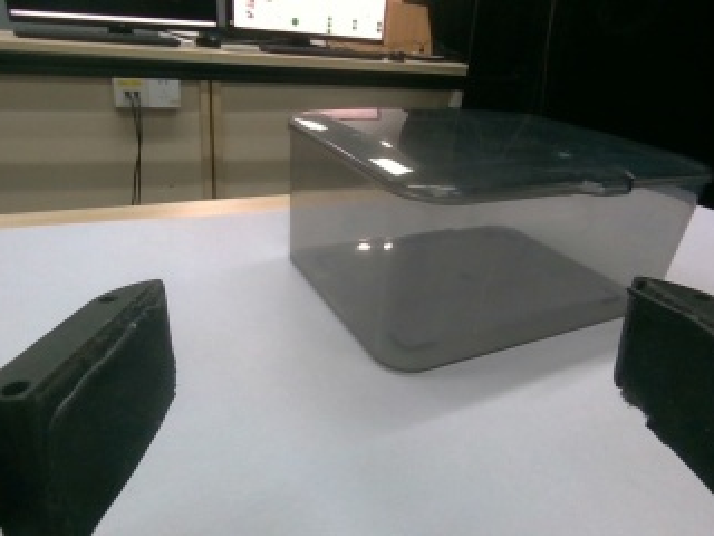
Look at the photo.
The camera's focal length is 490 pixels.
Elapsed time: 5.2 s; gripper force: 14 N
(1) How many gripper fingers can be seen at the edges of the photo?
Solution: Two gripper fingers
(2) Which is nearer in depth, the surface at (30,59) or the surface at (7,389)?
Solution: surface at (7,389)
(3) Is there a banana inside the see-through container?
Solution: No, there isn't.
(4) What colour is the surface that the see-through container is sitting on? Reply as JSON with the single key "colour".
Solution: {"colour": "white"}
(5) What distance is the box at pixel (483,233) from the camera at? Report lengths in mm. Leave out the unit.
Solution: 231
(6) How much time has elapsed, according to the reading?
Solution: The elapsed time is 5.2 s.
